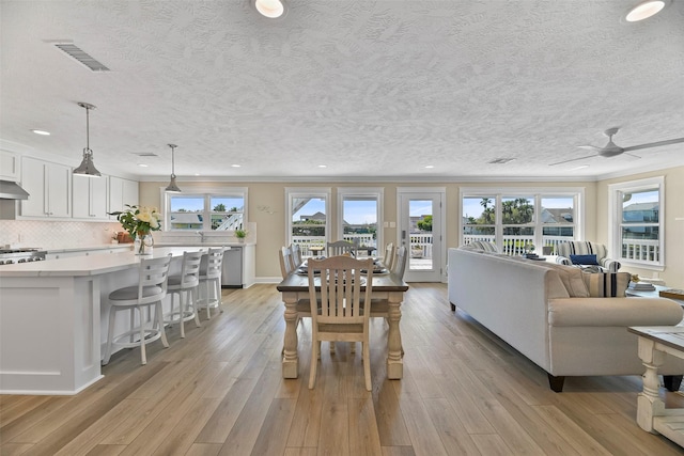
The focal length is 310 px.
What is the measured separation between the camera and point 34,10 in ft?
5.38

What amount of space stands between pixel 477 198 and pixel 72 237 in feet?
26.0

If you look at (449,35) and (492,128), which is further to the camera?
(492,128)

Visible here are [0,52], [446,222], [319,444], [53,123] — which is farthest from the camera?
[446,222]

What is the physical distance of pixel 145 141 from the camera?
13.3 ft

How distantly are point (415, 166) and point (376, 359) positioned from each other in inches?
147

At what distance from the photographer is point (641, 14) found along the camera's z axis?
164cm

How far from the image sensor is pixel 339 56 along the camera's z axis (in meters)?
2.07

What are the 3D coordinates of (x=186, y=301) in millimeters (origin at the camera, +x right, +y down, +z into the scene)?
(-2065, 979, 4125)

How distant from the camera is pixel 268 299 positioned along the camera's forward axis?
5199 millimetres

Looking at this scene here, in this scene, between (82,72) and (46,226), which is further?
(46,226)

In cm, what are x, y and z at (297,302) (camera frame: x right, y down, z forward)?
(-37, 63, 262)

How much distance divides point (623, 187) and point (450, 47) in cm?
639

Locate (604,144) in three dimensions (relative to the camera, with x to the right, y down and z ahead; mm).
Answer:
(3527, -1120, 4176)

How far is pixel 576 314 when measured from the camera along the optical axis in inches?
87.2

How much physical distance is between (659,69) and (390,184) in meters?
4.71

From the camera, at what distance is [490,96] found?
2.71 metres

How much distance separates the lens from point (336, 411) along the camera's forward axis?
201 cm

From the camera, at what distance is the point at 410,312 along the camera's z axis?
14.5 feet

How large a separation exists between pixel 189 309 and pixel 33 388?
2.07 meters

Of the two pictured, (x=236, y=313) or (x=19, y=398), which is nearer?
(x=19, y=398)

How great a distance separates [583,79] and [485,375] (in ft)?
8.02

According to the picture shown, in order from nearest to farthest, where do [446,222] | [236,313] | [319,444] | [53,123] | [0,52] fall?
[319,444] < [0,52] < [53,123] < [236,313] < [446,222]
